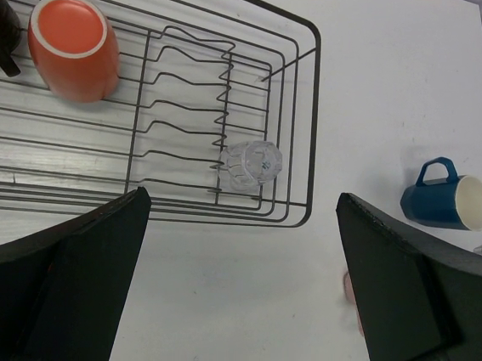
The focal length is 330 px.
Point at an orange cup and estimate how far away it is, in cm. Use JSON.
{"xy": [72, 42], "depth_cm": 28.0}
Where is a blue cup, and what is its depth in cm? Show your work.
Pixel: (454, 203)
Endpoints: (432, 226), (467, 175)
Apparent size = √((467 - 432)² + (226 - 175)²) = 62 px
Physical size ≈ 9.4 cm
Depth = focal length × physical size / apparent size = 330 × 9.4 / 62 = 50.0 cm
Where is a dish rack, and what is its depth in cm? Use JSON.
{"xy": [219, 72], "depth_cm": 46.9}
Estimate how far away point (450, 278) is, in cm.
6.4
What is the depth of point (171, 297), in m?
0.405
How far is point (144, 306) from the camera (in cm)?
39.1
